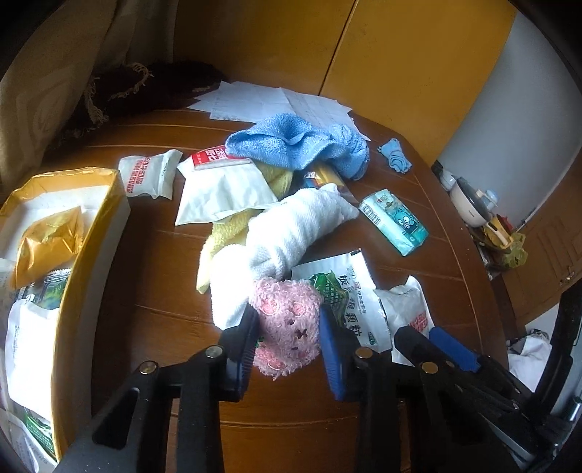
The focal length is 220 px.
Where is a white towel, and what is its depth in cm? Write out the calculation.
Pixel: (282, 234)
Opposite edges: (248, 225), (288, 269)
Apparent size = √((288 − 248)² + (269 − 225)²) = 59 px
Actual size ≈ 3.9 cm
Distance from the camera = focal length × actual size ÷ apparent size = 220 × 3.9 ÷ 59 = 14.5 cm
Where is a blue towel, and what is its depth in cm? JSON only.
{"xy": [282, 140], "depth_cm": 18.4}
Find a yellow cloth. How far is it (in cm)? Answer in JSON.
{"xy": [231, 232], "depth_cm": 14.9}
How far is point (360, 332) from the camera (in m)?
0.137
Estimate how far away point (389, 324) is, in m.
0.143
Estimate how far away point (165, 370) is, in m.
0.067
